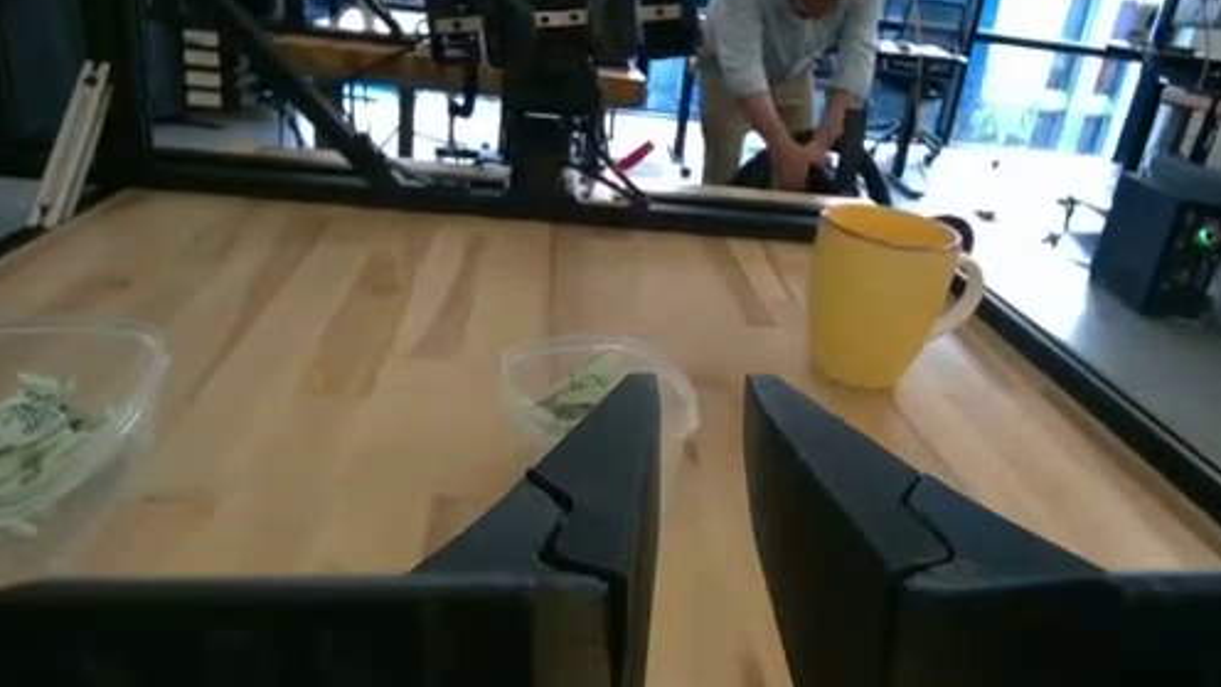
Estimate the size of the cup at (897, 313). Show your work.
Real size ≈ 11.3 cm
Edge pixels: (897, 210), (897, 380)
Size in the image = 380 - 210 = 170 px
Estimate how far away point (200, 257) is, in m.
0.582
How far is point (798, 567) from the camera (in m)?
0.083
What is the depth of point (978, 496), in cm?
41.5
